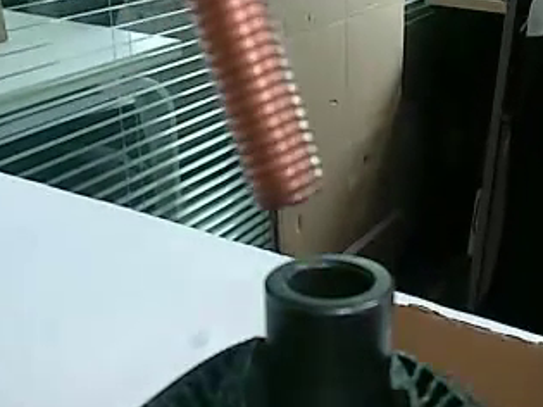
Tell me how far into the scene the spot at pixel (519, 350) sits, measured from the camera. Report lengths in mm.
Approx. 399mm.

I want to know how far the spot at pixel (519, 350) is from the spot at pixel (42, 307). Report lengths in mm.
Approx. 309mm.

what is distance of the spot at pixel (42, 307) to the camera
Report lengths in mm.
Approx. 527mm.

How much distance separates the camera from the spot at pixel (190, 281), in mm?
Approx. 557mm.

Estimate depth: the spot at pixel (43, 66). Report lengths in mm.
Approx. 1046mm.

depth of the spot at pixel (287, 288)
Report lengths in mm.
Approx. 129mm.

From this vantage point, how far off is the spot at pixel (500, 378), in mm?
Approx. 411mm.

